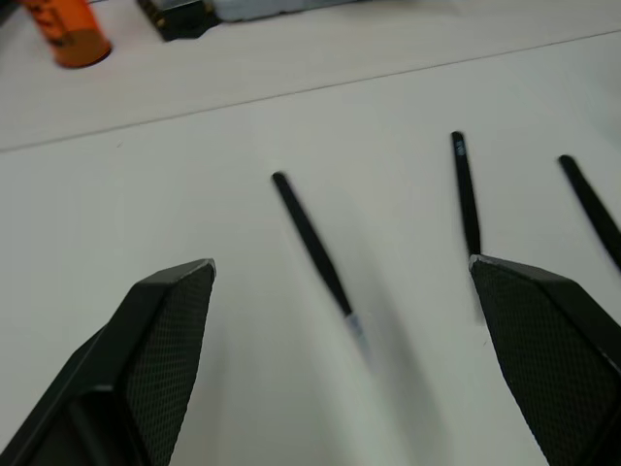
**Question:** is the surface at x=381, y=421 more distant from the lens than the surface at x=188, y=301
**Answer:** Yes

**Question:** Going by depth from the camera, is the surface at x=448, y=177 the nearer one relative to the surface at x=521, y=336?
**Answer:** No

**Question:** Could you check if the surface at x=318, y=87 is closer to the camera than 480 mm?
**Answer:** Yes

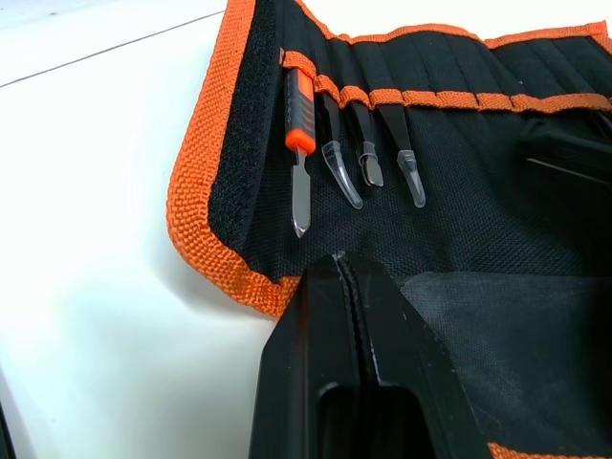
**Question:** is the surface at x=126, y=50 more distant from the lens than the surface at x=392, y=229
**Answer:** Yes

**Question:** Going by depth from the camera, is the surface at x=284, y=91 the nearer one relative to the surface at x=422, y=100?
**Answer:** Yes

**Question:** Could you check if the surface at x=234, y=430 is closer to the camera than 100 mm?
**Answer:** Yes

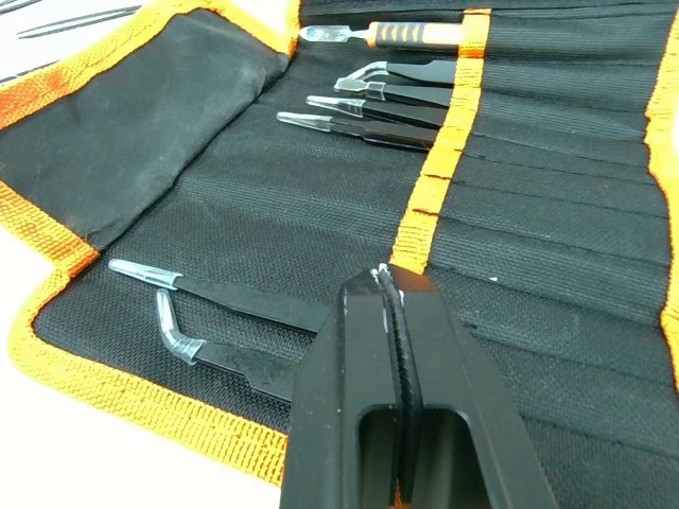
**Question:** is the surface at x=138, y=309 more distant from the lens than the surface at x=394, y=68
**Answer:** No

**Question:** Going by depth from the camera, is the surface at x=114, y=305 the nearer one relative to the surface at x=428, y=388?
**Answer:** No

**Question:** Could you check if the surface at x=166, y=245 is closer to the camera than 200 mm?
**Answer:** Yes

